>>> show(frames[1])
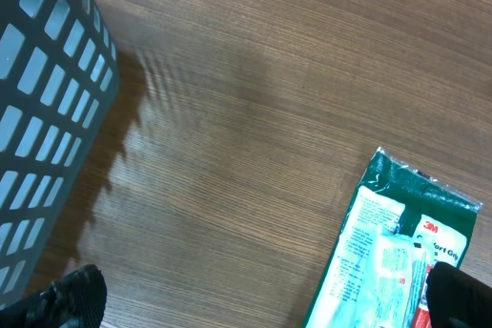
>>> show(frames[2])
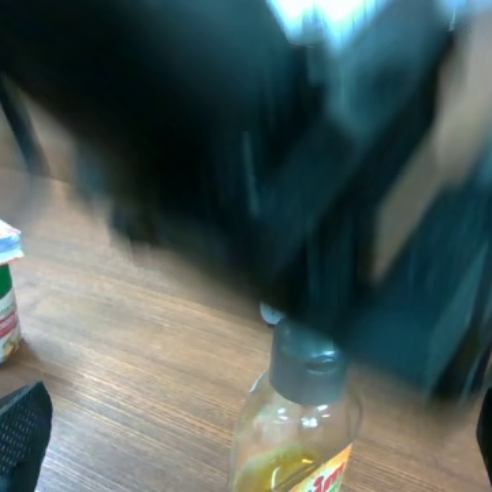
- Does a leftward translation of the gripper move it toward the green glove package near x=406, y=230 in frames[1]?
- No
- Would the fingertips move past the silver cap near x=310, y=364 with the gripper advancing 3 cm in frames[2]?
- No
